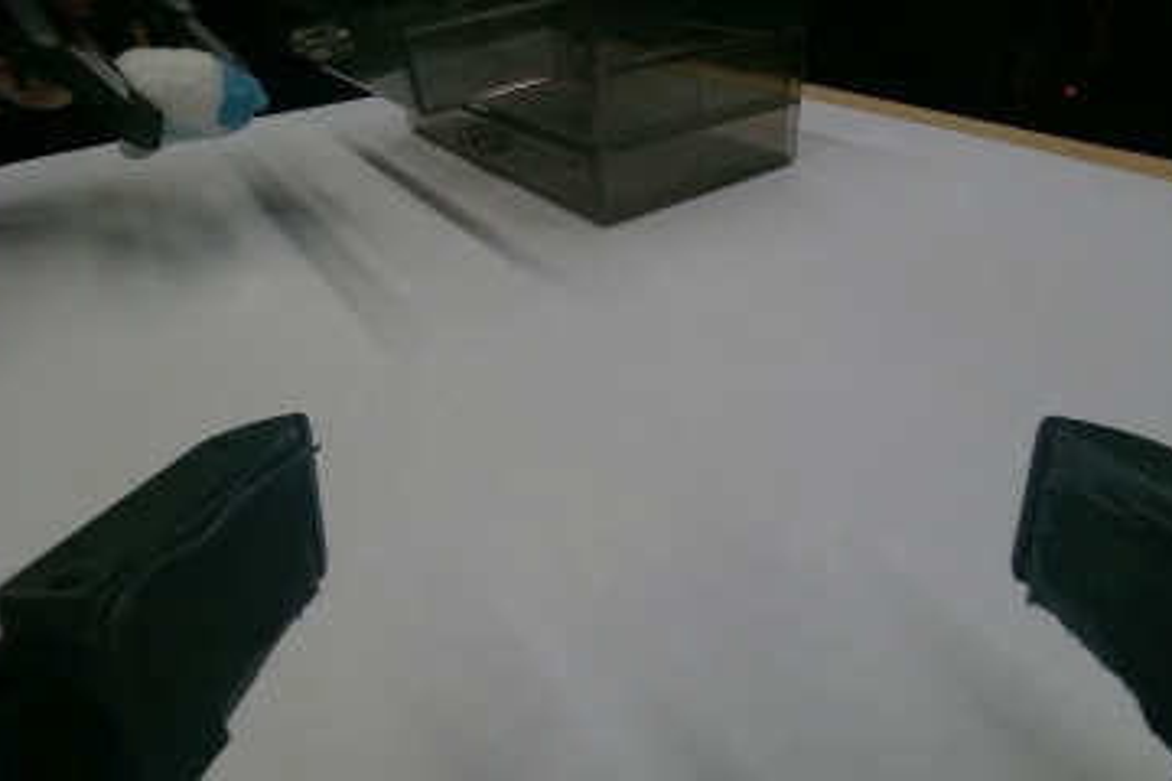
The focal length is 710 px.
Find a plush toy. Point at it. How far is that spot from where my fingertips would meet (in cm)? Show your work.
Where the fingertips would meet: at (660, 431), depth ≈ 11.2 cm
Plush toy: at (183, 89), depth ≈ 30.3 cm
Ahead = object depth − fingertip depth = 30.3 − 11.2 = 19.1 cm
Right of the fingertips ≈ -19.0 cm
Down from the fingertips ≈ -13.7 cm
Total distance = √(ahead² + right² + down²) = √(19.1² + (-19.0)² + (-13.7)²) = 30.2 cm
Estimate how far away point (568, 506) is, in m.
0.191
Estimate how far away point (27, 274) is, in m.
0.337
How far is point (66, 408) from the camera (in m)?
0.244
